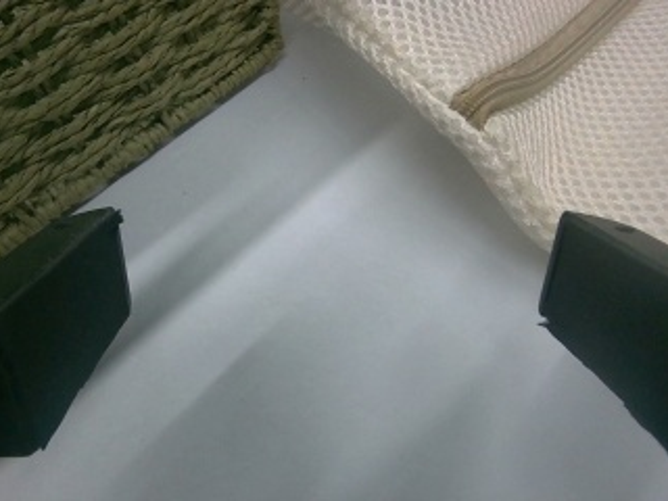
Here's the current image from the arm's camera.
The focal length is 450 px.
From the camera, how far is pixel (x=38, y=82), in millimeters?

115 mm.

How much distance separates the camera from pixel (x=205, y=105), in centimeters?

Looks like 16 cm.

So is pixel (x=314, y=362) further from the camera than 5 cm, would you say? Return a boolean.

True

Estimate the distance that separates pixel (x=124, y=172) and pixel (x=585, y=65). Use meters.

That's roughly 0.18 m.

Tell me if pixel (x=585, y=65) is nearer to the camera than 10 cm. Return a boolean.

False

